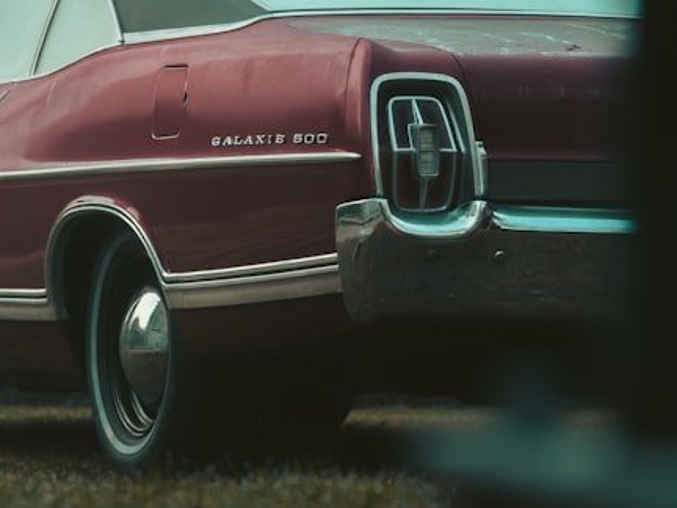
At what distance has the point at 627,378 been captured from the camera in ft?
5.23

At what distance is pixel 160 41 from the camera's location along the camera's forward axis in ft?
19.2

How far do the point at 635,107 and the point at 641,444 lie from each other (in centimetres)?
23

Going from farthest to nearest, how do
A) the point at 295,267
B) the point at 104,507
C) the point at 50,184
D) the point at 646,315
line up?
1. the point at 50,184
2. the point at 295,267
3. the point at 104,507
4. the point at 646,315

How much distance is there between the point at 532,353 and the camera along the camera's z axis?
5272 millimetres

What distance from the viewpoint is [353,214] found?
16.2 feet

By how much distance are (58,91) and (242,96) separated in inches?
40.5

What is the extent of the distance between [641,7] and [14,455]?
5.74 m

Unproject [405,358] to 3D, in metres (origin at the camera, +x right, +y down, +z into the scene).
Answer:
(0.16, 0.25, 5.44)

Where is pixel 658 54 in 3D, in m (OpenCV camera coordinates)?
(0.22, -0.14, 1.55)

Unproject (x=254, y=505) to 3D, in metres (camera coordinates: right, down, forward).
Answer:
(-0.16, 0.49, 4.42)

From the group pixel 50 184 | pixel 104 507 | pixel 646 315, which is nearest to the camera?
pixel 646 315

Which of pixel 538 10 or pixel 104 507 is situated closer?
pixel 104 507

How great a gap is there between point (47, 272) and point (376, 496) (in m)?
1.85

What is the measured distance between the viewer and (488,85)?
16.3 ft

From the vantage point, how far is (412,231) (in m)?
4.89

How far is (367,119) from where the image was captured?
193 inches

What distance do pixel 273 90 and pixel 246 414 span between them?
1.05 metres

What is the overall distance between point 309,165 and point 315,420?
254 cm

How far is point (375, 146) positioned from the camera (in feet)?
16.1

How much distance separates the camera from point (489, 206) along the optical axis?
4.94 metres

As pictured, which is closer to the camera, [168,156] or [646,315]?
[646,315]
